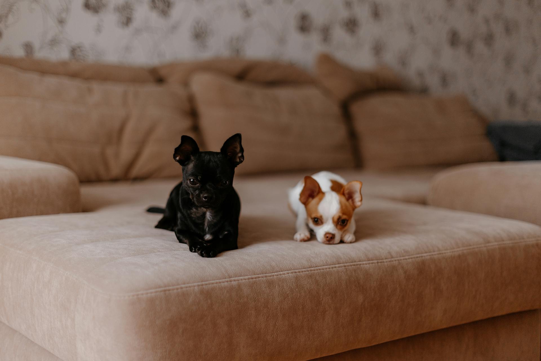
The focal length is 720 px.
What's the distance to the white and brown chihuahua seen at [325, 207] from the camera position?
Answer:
Maybe 1.55 m.
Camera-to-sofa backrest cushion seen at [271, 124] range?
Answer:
The camera is 2.44 m from the sofa backrest cushion seen at [271, 124].
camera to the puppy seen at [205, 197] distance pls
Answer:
It's roughly 1.41 m from the lens.
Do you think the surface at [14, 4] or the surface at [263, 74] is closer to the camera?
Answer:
The nearer one is the surface at [14, 4].
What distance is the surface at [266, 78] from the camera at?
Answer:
I'd estimate 2.69 m.
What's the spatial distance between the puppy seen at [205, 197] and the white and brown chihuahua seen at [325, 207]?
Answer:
Roughly 0.28 m in a straight line.
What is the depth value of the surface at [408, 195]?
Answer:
Its depth is about 2.22 m.
